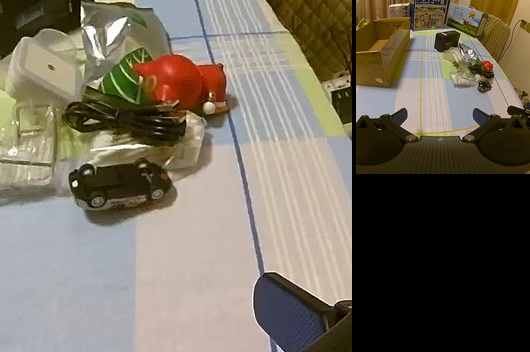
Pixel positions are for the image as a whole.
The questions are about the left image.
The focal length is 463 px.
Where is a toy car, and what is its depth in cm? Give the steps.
Position in the image: (120, 184)
Opposite edges: (70, 189), (171, 181)
Apparent span = sqrt((171 - 70)**2 + (189 - 181)**2) = 101 px
Physical span ~ 6.8 cm
Distance = focal length * physical span / apparent span = 463 * 6.8 / 101 = 31.2 cm
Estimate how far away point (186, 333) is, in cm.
23.6
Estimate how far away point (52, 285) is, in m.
0.272
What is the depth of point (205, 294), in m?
0.252
